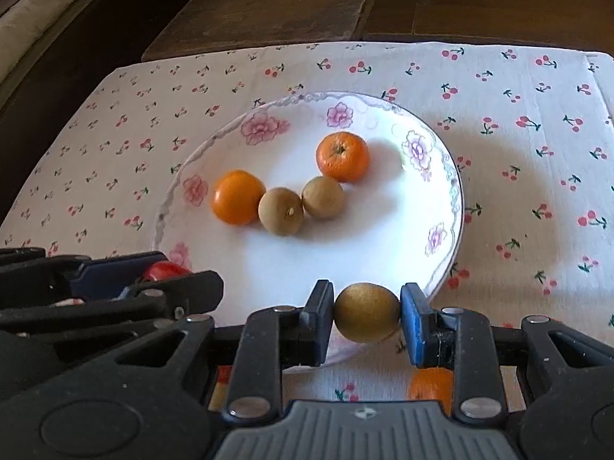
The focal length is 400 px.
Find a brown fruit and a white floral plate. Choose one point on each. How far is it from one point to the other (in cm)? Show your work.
Brown fruit: at (366, 312), depth: about 12.9 cm
White floral plate: at (387, 250), depth: about 22.4 cm
Offset across the image: about 1.5 cm
Depth offset = 22.4 - 12.9 = 9.5 cm
Total distance = sqrt(offset across the image^2 + depth offset^2) = sqrt(1.5^2 + 9.5^2) = 9.6 cm
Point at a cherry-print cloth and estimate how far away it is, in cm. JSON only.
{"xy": [572, 176], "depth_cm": 23.8}
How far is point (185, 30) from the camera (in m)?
0.434
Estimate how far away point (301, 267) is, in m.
0.228
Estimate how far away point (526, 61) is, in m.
0.305
